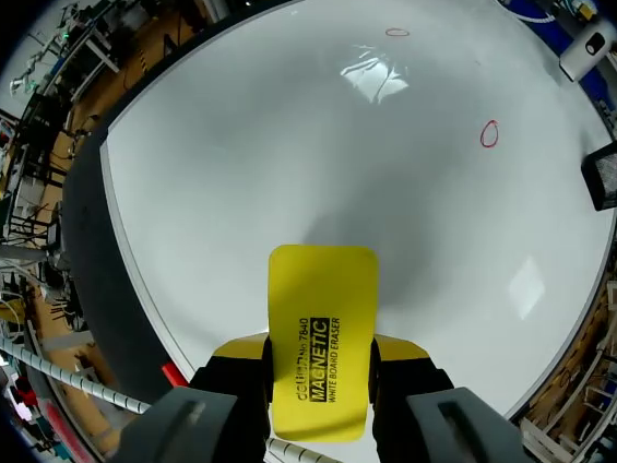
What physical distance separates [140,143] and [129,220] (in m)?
0.09

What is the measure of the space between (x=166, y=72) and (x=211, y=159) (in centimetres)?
19.3

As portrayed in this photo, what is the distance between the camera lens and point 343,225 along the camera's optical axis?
6.19 inches

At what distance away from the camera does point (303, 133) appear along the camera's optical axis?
170 millimetres

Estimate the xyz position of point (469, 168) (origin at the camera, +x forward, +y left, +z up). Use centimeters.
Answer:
(15.1, -13.1, 5.3)

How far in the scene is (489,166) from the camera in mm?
149

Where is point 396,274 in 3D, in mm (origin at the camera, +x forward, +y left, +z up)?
(149, -61, -30)

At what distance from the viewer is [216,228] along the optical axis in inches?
6.62

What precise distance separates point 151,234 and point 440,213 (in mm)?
244

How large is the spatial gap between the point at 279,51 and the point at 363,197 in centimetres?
18.4

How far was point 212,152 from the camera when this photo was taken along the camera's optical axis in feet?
0.58

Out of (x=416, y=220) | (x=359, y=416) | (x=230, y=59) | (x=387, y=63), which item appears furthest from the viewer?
(x=230, y=59)

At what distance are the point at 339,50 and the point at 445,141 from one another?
0.14 meters

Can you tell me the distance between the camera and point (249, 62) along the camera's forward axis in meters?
0.19

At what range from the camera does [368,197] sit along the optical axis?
0.16 meters

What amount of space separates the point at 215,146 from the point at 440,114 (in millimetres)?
199

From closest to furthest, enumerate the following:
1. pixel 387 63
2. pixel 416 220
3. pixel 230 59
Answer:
pixel 416 220 < pixel 387 63 < pixel 230 59

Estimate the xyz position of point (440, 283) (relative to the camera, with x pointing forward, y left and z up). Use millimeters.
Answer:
(144, -95, -37)

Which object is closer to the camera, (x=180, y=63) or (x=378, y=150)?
(x=378, y=150)

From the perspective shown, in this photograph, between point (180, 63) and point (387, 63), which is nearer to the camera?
point (387, 63)

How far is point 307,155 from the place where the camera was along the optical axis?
16.7 centimetres

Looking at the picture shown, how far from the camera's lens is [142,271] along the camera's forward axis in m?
0.17

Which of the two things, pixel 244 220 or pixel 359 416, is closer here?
pixel 359 416
